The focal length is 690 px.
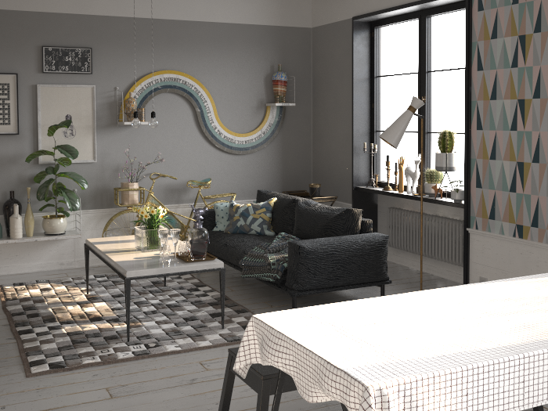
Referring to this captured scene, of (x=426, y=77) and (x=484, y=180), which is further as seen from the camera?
(x=426, y=77)

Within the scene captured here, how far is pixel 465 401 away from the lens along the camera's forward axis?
217cm

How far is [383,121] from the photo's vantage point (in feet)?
25.0

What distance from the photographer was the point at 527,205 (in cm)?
537

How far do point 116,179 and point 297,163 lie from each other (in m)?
2.19

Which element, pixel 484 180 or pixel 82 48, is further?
pixel 82 48

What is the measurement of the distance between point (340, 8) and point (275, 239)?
3.00m

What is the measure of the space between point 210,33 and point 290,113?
134 cm

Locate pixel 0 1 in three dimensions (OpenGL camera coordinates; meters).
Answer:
(-2.68, 1.99, -6.65)

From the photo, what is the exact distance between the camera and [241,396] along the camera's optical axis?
3.95 meters

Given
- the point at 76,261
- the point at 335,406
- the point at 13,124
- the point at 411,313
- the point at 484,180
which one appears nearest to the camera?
the point at 411,313

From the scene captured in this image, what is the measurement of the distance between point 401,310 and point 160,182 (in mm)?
5152

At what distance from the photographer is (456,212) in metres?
6.52

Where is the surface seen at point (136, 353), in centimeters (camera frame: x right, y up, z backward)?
(-89, -96, -458)

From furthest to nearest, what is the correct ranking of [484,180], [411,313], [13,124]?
1. [13,124]
2. [484,180]
3. [411,313]

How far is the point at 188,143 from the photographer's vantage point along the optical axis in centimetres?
767

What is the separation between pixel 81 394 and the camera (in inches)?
157

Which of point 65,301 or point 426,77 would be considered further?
point 426,77

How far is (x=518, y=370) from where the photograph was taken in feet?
7.42

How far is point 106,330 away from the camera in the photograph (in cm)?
506

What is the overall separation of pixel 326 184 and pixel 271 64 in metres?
1.54

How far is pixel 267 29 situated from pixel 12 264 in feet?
12.4

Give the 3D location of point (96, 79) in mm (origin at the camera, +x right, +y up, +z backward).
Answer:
(-1852, 1316, -7148)
